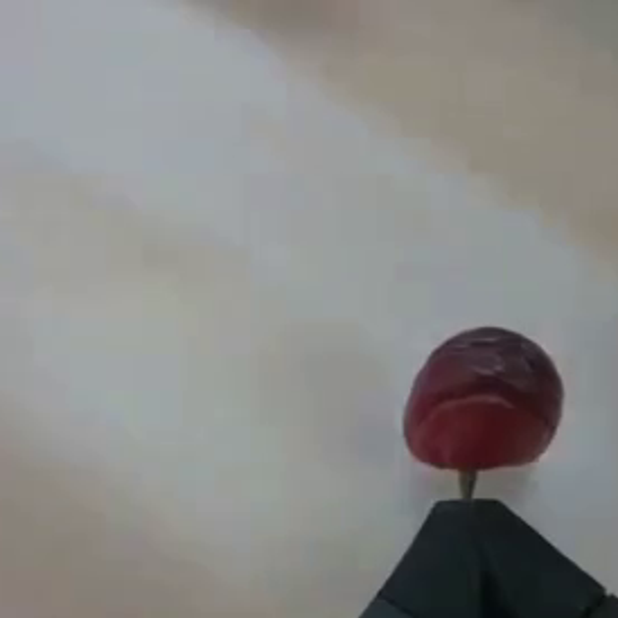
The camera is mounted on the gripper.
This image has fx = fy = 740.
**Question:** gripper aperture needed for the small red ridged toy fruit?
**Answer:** 0.023 metres

